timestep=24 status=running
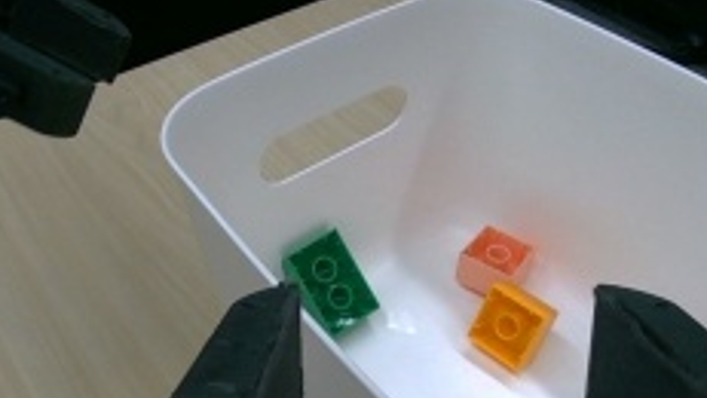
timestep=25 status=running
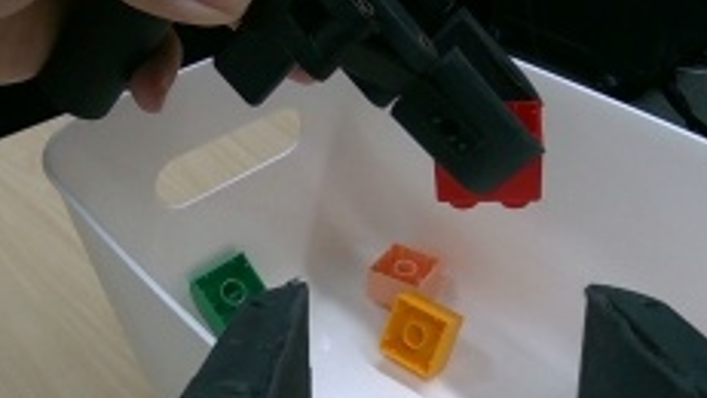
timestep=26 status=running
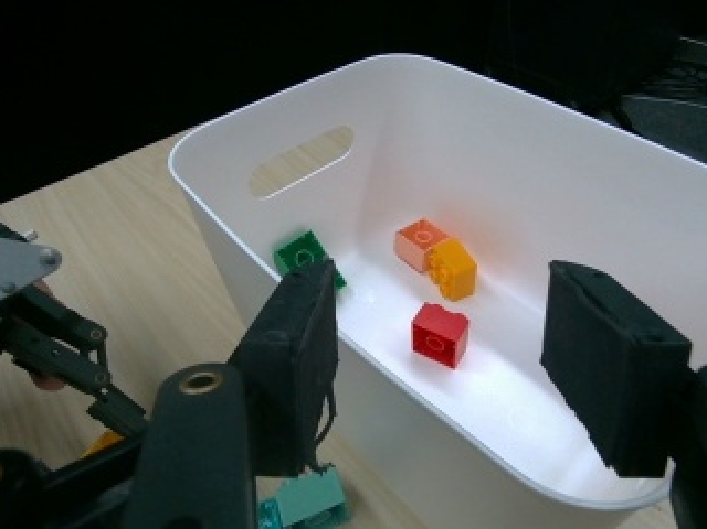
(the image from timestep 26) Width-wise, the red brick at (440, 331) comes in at 36 mm.
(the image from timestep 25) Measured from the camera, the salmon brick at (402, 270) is 368 mm away.
